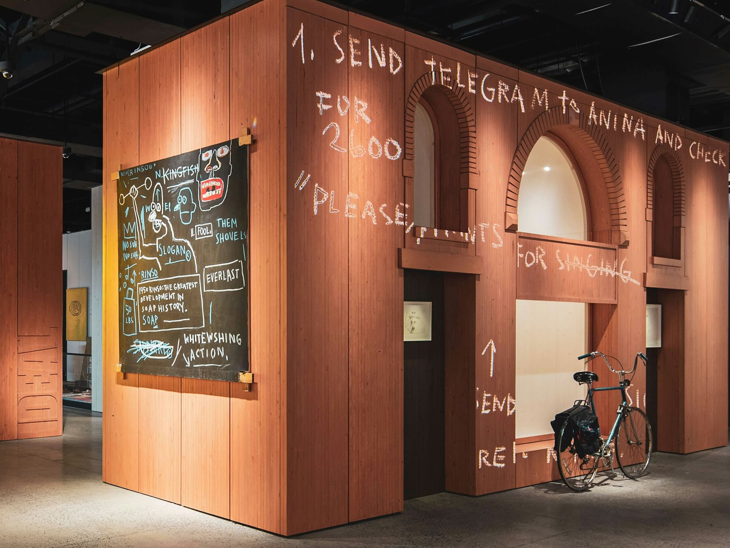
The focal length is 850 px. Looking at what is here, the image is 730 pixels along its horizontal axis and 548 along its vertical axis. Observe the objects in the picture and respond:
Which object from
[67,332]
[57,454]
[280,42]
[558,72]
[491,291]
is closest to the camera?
[280,42]

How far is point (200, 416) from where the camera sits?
6405mm

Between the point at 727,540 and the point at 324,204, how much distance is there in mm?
3536

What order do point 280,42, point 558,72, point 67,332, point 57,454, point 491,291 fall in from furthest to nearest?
point 67,332 > point 558,72 > point 57,454 > point 491,291 > point 280,42

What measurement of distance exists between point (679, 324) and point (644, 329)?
93 cm

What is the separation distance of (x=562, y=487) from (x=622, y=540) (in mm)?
1788

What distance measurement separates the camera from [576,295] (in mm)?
8670

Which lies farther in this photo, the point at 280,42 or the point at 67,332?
the point at 67,332

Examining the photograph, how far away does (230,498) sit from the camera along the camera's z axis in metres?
6.17

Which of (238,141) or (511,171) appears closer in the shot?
(238,141)

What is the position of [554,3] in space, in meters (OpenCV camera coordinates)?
(1.68, -2.49, 7.98)

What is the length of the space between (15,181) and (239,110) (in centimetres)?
501

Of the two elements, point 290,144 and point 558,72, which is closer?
point 290,144

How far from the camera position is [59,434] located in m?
10.3

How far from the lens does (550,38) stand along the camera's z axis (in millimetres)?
12103

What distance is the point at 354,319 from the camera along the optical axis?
629 centimetres

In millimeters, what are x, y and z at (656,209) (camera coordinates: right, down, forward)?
(3312, -805, 10642)

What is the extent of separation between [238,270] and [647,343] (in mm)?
5841

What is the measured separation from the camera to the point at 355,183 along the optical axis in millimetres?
6299

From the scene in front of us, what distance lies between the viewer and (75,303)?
18.9m

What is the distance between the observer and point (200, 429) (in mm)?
6406

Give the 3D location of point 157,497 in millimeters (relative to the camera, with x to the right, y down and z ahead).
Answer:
(-1700, 1796, 6851)

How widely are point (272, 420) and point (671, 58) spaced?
20.9 ft
